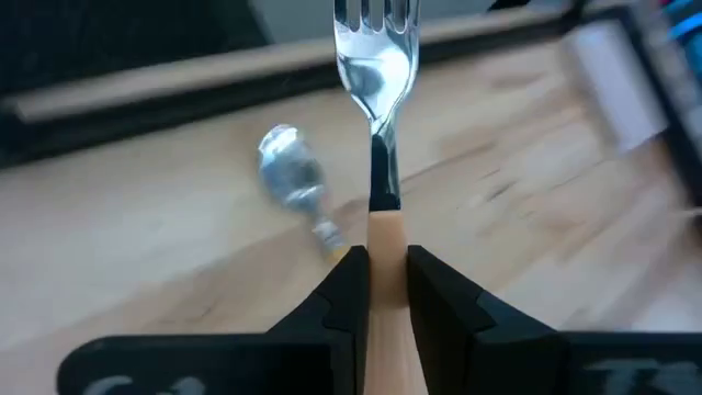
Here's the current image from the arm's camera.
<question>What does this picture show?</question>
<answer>A black two-fingered gripper holds a piece of metal cutlery by its light-coloured handle above a pale wooden surface where another utensil lies.</answer>
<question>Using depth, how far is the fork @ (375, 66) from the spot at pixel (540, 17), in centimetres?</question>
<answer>46.3</answer>
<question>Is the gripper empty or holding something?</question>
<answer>Holding something</answer>
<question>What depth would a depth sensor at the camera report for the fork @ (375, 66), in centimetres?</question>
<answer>10.1</answer>
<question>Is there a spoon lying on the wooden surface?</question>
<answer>Yes, a spoon is lying on the wooden surface.</answer>
